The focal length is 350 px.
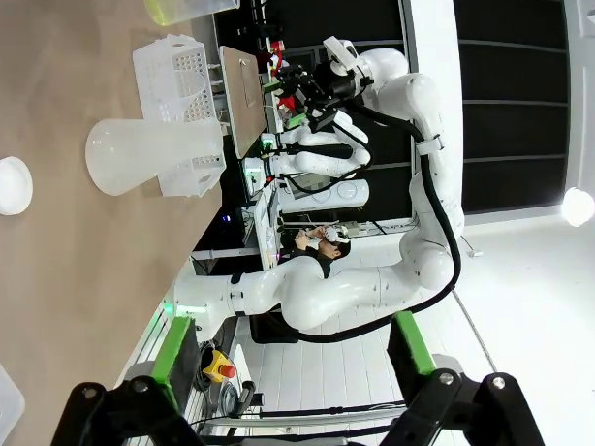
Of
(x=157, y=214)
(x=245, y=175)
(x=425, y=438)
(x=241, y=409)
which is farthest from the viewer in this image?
(x=245, y=175)

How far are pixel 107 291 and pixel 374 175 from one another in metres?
4.342

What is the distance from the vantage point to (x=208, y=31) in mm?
3597

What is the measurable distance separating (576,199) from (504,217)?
6.603 ft

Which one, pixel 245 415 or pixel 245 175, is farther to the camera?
pixel 245 175

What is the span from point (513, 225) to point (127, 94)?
5.057m

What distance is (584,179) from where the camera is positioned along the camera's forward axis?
156.24 inches

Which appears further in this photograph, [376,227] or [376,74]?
[376,227]

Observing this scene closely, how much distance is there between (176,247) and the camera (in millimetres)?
635

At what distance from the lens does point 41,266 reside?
282 millimetres

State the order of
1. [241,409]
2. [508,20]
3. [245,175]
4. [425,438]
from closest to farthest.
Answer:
[425,438]
[241,409]
[245,175]
[508,20]

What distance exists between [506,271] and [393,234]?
5.423 ft

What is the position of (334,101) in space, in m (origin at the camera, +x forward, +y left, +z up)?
(0.655, -0.073, 0.237)

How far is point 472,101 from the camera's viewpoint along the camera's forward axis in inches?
153.84

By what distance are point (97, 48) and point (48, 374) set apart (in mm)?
415

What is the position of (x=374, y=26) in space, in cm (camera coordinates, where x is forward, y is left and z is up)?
(373.8, -93.5, 237.8)

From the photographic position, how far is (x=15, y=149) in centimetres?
25.4

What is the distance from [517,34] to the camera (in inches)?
137.23

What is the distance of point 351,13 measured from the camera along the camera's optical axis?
368.6cm

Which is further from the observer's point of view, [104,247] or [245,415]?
[245,415]

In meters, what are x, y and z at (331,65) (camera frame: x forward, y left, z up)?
(0.625, -0.066, 0.301)

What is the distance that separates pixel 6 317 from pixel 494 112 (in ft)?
16.191

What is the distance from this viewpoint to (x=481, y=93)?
12.663 feet
